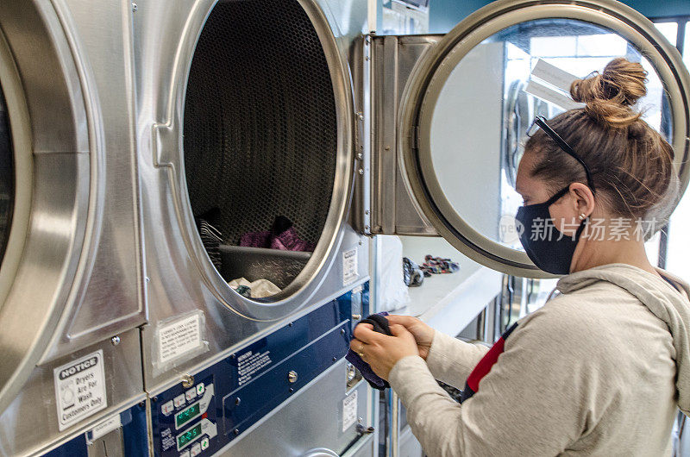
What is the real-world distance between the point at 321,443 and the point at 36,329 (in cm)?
103

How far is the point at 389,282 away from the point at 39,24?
5.26ft

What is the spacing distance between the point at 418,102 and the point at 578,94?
0.46 m

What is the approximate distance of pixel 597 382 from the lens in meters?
0.92

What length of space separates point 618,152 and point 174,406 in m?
0.93

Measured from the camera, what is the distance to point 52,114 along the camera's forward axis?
2.54ft

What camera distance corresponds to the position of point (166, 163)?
94 centimetres

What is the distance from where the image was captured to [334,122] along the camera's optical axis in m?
1.58

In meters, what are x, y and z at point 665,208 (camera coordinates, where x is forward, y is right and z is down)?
(1.11, 0.62, -0.04)

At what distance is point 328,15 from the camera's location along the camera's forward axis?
4.69 feet

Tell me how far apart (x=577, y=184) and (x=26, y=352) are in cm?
95

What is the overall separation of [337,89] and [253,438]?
2.97 feet

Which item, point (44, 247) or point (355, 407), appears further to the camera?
point (355, 407)

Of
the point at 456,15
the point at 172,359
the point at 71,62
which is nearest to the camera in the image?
the point at 71,62

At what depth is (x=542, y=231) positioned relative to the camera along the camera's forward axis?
1.22 metres

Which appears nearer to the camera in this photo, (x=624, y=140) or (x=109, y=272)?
(x=109, y=272)

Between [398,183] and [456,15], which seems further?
[456,15]

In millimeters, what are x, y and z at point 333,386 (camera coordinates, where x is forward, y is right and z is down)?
(1646, -34, 458)

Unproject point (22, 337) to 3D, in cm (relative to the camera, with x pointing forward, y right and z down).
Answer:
(75, -42, 14)

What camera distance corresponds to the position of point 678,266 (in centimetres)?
486

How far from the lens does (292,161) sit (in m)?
1.69

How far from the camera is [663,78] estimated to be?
4.22ft

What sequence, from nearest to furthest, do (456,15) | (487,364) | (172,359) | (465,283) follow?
(172,359) < (487,364) < (465,283) < (456,15)
